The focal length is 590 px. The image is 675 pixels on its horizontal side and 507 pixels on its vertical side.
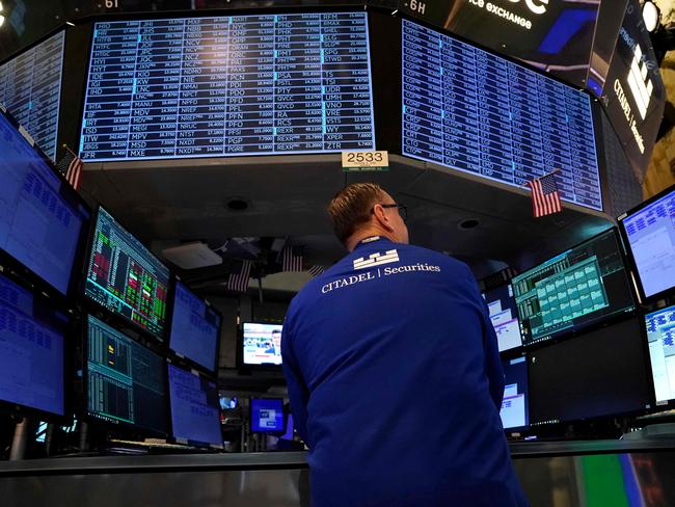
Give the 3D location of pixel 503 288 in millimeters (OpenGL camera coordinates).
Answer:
(1008, -212, -3570)

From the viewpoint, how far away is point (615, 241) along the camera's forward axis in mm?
2785

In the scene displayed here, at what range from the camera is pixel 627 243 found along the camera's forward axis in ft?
8.70

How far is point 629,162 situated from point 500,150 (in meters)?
1.98

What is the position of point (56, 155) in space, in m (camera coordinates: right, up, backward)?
(-1.54, 0.54, -3.22)

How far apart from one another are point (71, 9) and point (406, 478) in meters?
3.50

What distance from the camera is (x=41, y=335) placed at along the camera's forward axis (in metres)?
1.94

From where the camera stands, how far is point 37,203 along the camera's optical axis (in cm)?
201

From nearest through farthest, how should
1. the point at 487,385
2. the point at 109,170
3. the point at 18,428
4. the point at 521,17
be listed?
the point at 487,385 < the point at 18,428 < the point at 109,170 < the point at 521,17

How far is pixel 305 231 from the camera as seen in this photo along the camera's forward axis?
3.91m

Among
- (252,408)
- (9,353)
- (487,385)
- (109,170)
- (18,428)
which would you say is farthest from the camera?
(252,408)

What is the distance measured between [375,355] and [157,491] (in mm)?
587

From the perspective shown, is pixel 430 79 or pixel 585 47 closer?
pixel 430 79

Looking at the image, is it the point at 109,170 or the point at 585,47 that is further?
the point at 585,47

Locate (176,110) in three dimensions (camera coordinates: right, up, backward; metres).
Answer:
(-0.91, 0.80, -3.29)

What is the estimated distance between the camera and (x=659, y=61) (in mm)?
7527

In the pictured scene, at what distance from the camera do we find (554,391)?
120 inches

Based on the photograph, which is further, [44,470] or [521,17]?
[521,17]

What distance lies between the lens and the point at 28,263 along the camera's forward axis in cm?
190

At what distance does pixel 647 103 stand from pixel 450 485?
553 cm

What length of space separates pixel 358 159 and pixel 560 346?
4.74 ft

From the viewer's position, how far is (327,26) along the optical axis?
351cm

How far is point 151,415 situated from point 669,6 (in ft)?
26.2
